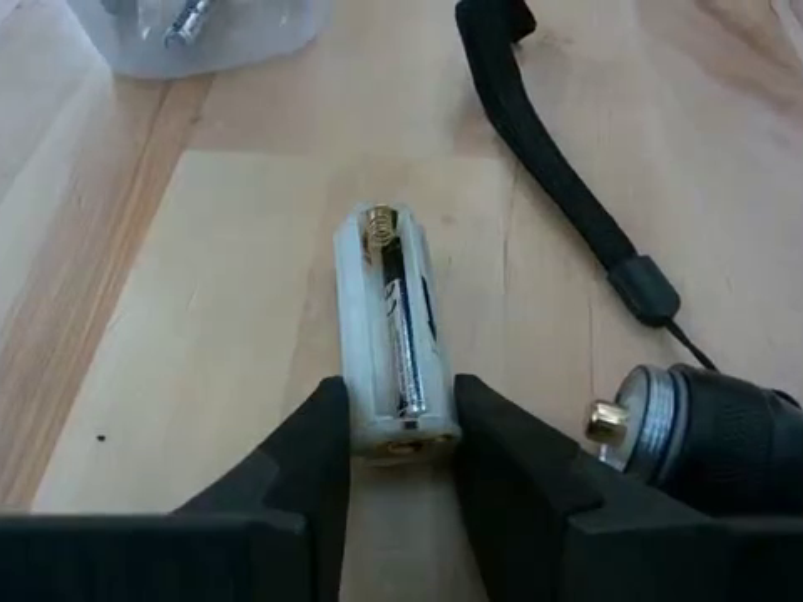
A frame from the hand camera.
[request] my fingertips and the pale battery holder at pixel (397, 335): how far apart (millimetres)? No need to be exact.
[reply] 15 mm
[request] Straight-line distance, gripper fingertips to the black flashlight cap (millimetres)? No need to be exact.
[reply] 54 mm
